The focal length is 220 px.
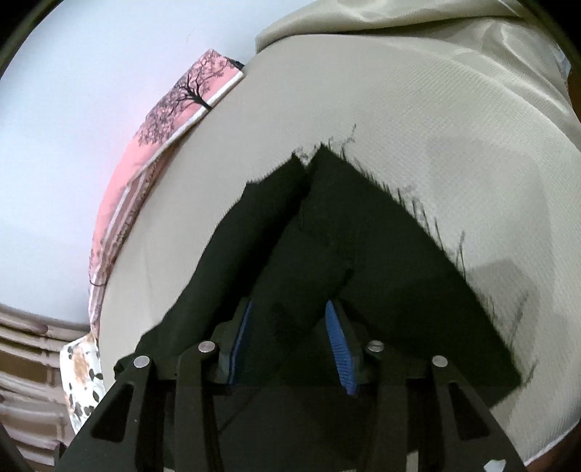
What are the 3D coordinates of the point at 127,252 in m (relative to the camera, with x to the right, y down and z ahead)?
(-0.350, 0.013, 0.394)

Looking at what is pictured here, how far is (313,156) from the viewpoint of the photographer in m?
0.15

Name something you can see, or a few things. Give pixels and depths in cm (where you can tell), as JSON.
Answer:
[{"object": "pants", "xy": [381, 254], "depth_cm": 10.6}, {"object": "frayed hems", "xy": [427, 235], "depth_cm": 9.4}, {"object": "floral pillow", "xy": [82, 378]}]

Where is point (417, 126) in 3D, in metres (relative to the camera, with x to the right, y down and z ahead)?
(0.080, -0.075, 0.108)

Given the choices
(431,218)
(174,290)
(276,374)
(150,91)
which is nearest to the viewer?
(431,218)

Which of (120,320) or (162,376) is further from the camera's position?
(120,320)

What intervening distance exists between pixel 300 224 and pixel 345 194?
34mm

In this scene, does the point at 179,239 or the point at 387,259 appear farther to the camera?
the point at 179,239

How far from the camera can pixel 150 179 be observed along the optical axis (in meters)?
0.36

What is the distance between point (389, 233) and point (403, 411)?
8.4cm

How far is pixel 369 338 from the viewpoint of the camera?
8.0 cm

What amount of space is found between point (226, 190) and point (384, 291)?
16.8cm

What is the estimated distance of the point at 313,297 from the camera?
12.2 cm

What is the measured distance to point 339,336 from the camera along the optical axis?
8.8cm

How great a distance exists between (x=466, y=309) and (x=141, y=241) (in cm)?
44.2

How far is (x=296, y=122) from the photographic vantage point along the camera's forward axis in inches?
6.80

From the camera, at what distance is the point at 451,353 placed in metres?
0.07

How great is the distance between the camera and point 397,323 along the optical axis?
93 mm
